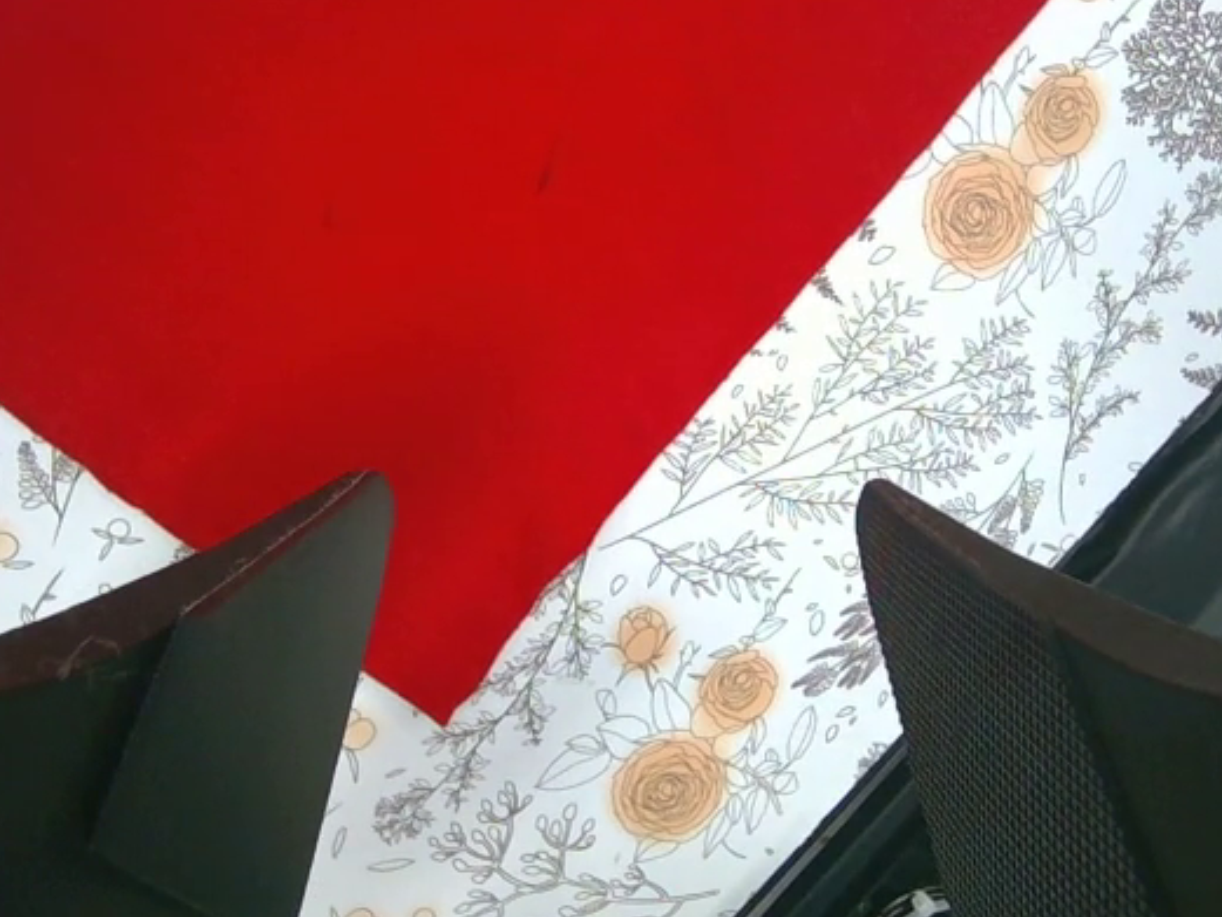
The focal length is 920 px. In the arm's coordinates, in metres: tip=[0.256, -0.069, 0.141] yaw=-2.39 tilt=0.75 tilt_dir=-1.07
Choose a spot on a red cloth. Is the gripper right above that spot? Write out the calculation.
Red cloth: pixel (411, 148)
Going straight down, the gripper lands at: (526, 381)
Error right in the image: about -0.031 m
Error up in the image: about 0.066 m
Image right, in the arm's axes = (cos(yaw), sin(yaw)) = (cos(-2.39), sin(-2.39)) = (-0.731, -0.683)
Image up, in the arm's axes = (-sin(yaw), cos(yaw)) = (0.683, -0.731)
Move = error right * image right + error up * image up = -0.031 * (-0.731, -0.683) + 0.066 * (0.683, -0.731) = (0.068, -0.027) m
Target = tip + move = (0.256, -0.069) + (0.068, -0.027) = (0.324, -0.096) m
Length of the move = sqrt(0.068^2 + (-0.027)^2) = 0.073 m
Lined up (within 0.02 m)? 0.073 >= 0.02, so no
